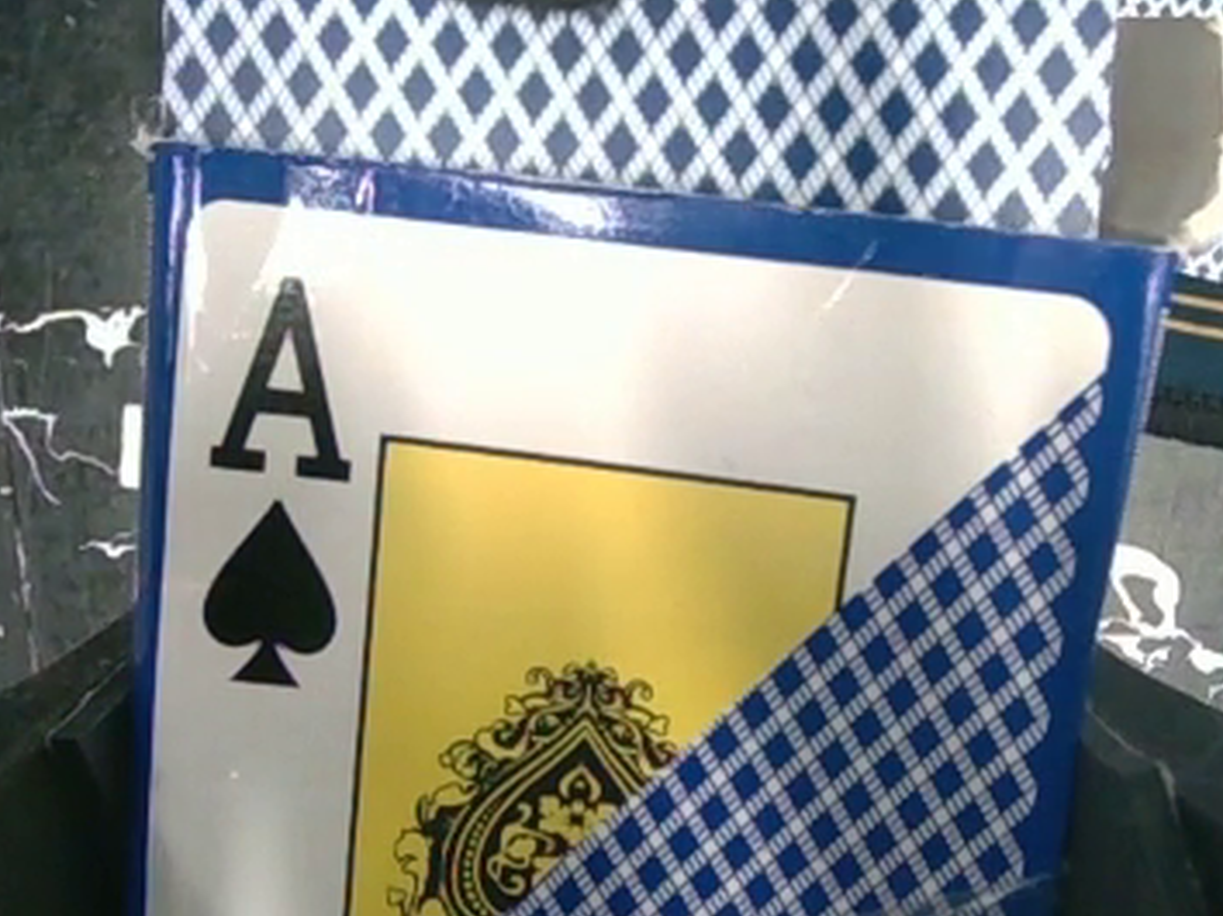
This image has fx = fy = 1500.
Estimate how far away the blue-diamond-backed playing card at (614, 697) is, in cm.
9.8
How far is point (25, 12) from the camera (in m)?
0.27
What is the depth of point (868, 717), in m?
0.10
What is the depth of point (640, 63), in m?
0.10
